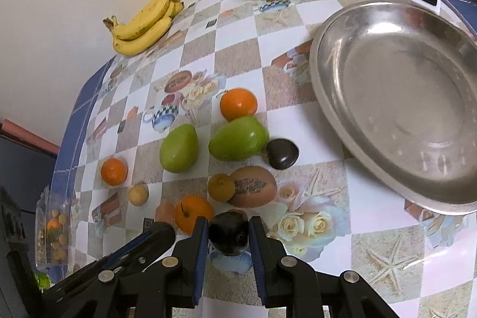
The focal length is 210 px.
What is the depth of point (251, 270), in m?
0.16
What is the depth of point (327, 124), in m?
0.17
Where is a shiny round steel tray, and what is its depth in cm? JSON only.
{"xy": [397, 111], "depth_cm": 13.4}
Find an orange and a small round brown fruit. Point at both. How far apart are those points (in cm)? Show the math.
Orange: pixel (237, 102), depth ≈ 18.3 cm
Small round brown fruit: pixel (220, 184), depth ≈ 17.9 cm
Gap in the image plane ≈ 7.6 cm
Depth gap = 18.3 - 17.9 = 0.4 cm
Straight-line distance = √(gap in the image plane² + depth gap²) = √(7.6² + 0.4²) = 7.6 cm
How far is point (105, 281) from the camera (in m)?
0.06
